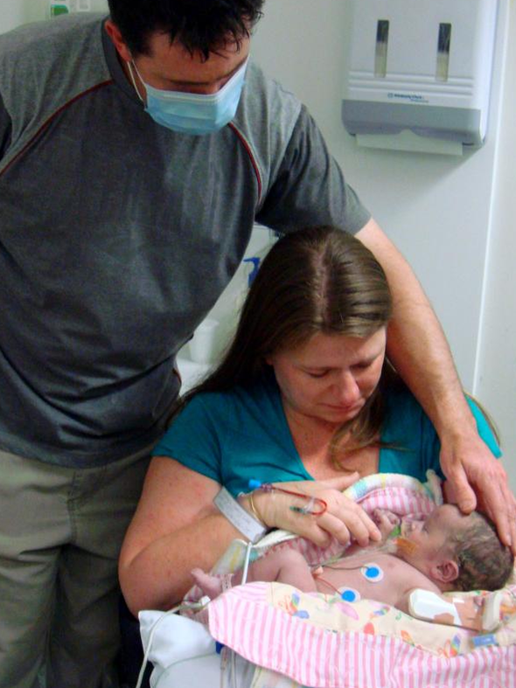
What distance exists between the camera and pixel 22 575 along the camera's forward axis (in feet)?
5.50

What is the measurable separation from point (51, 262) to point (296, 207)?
0.48 metres

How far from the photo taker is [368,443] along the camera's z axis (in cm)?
159

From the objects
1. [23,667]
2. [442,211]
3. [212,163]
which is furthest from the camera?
[442,211]

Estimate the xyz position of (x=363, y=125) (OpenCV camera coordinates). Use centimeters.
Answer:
(31, -63, 238)

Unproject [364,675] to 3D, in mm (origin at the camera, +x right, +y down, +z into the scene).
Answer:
(153, 477, 1189)

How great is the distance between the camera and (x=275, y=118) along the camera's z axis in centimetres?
147

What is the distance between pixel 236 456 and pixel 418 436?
1.18 ft

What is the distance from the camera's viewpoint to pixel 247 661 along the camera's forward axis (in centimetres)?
124

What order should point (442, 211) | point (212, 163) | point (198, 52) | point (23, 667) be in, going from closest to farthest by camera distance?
point (198, 52), point (212, 163), point (23, 667), point (442, 211)

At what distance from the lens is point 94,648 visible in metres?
1.84

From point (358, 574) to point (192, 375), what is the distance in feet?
3.70

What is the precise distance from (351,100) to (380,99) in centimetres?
9

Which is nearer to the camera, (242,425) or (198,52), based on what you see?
(198,52)

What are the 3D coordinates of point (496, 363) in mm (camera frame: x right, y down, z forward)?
(732, 59, 2523)

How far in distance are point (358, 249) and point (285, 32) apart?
1.27 meters

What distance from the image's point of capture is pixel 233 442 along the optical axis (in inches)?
62.2

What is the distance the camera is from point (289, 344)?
1.47 metres

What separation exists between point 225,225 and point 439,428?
0.54 m

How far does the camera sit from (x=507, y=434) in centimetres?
257

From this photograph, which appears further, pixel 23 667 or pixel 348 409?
pixel 23 667

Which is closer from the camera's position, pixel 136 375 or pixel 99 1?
pixel 136 375

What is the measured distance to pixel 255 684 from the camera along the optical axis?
1.19m
